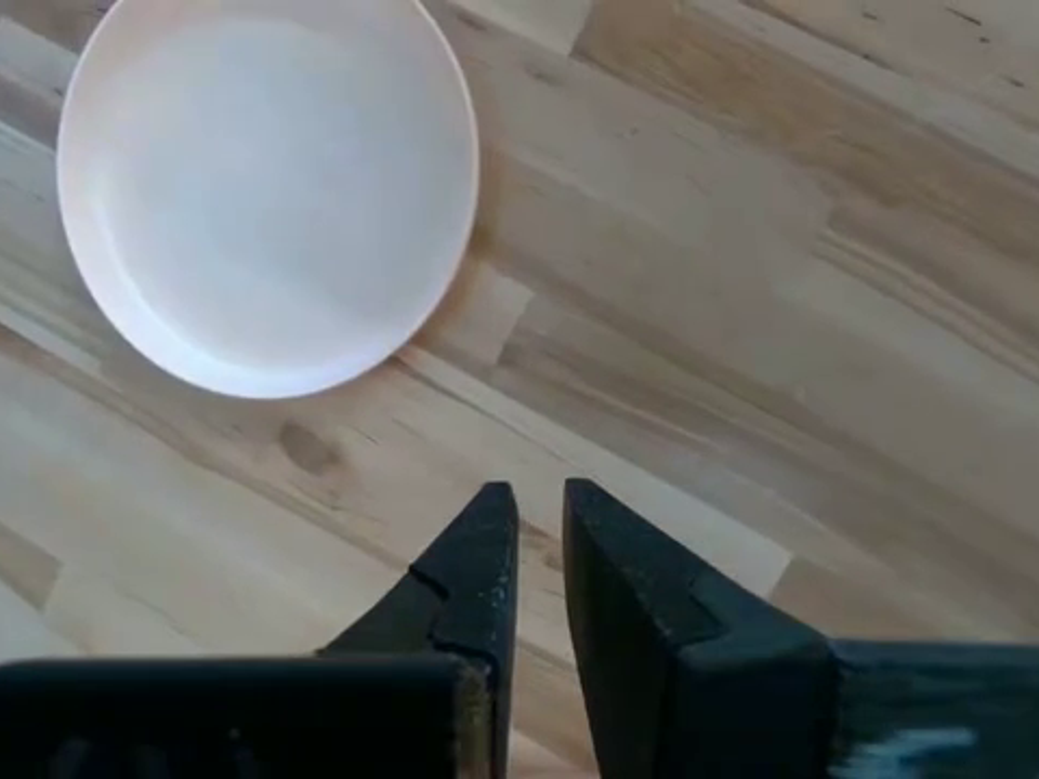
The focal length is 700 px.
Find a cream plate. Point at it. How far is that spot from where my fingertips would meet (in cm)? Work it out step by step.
Where the fingertips would meet: at (543, 510), depth ≈ 10.9 cm
Cream plate: at (271, 150), depth ≈ 30.5 cm
Ahead = object depth - fingertip depth = 30.5 - 10.9 = 19.6 cm
Right of the fingertips ≈ -9.9 cm
Down from the fingertips ≈ -12.3 cm
Distance = √(ahead² + right² + down²) = √(19.6² + (-9.9)² + (-12.3)²) = 25.2 cm
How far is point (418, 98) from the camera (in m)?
0.291
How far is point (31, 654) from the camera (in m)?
0.359
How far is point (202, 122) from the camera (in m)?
0.309
